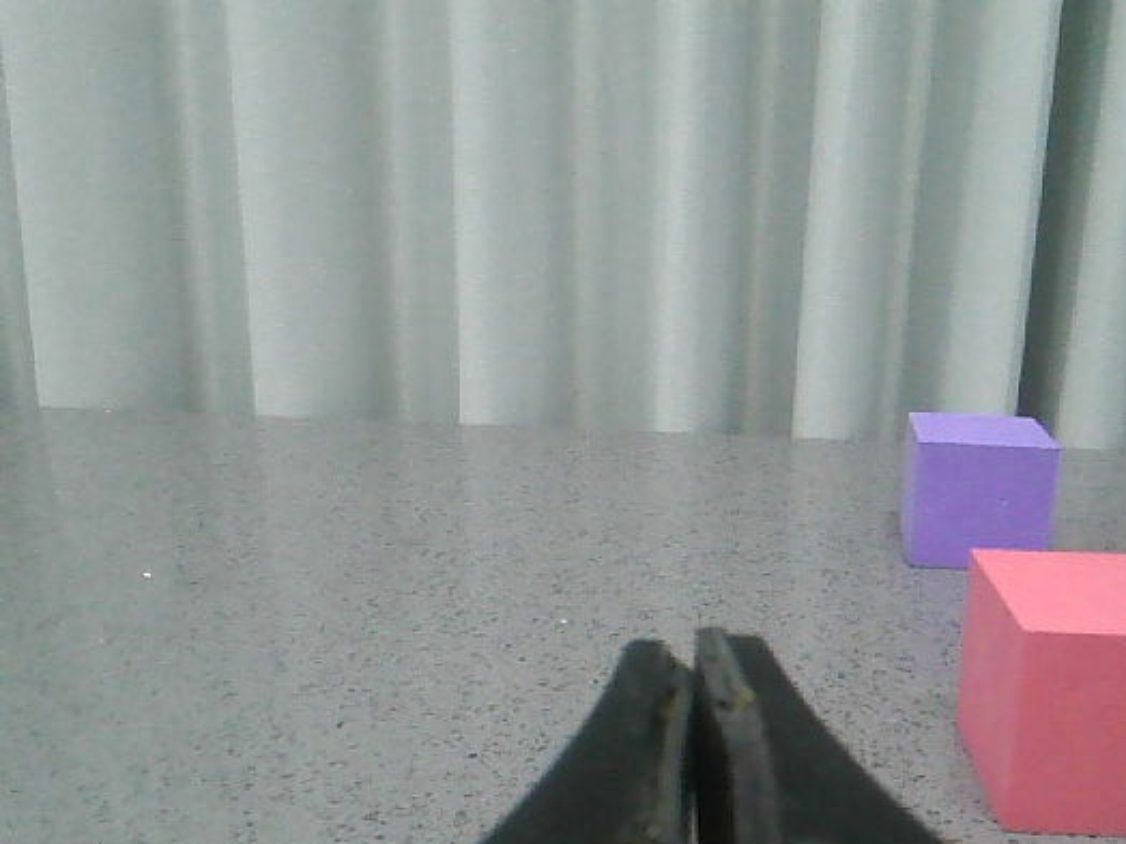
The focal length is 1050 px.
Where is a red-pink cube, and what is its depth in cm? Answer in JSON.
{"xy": [1101, 688], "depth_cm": 27.9}
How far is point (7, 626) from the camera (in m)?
0.406
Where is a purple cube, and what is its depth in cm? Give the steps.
Location: (983, 486)
Edges: (903, 490), (1056, 490)
Size in pixels = 1056 − 903 = 153 px
Actual size ≈ 6.6 cm
Depth = focal length × actual size / size in pixels = 1050 × 6.6 / 153 = 45.3 cm
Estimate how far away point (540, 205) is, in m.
0.705
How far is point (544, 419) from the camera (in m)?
0.746
